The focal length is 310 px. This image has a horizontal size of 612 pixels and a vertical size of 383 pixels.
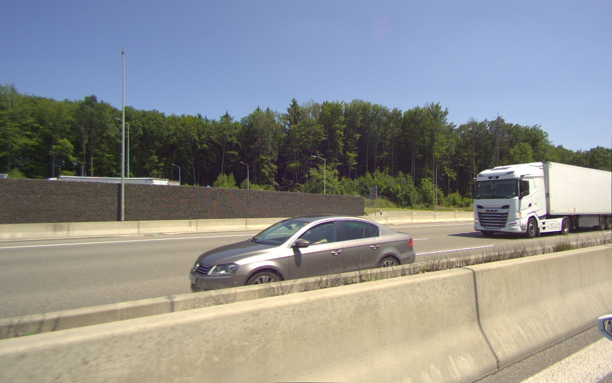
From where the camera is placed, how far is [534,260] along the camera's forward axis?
359 cm

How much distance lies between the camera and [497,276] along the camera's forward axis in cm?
319

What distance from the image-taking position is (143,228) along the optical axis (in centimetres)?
1980

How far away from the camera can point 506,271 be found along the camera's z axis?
10.8 ft

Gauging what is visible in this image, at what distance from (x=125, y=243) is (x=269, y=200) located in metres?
16.2

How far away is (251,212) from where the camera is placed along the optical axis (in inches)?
1118

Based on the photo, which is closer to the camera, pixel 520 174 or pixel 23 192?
pixel 520 174

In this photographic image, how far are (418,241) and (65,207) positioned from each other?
23.3 m

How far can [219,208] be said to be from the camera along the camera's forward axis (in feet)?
86.8

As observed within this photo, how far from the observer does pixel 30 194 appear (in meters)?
20.0

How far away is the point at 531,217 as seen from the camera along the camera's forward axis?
55.3 ft

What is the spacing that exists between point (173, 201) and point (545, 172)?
2489 centimetres

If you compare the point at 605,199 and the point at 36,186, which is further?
the point at 605,199

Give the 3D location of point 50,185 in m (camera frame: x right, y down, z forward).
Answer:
(-16.84, -0.52, 20.53)

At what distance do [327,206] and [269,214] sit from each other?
7794 mm

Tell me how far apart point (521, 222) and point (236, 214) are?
20.7 m

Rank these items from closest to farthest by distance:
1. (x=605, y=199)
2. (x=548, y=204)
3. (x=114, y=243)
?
(x=114, y=243) → (x=548, y=204) → (x=605, y=199)

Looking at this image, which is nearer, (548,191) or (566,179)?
(548,191)

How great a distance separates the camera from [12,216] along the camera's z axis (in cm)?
1960

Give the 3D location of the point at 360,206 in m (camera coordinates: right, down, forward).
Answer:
(6.35, 1.46, 37.82)

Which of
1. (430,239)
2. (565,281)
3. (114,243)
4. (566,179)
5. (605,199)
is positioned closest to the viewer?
(565,281)

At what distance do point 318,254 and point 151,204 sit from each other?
70.3ft

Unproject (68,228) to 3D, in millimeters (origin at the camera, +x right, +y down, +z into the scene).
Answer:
(-13714, 1877, 17930)
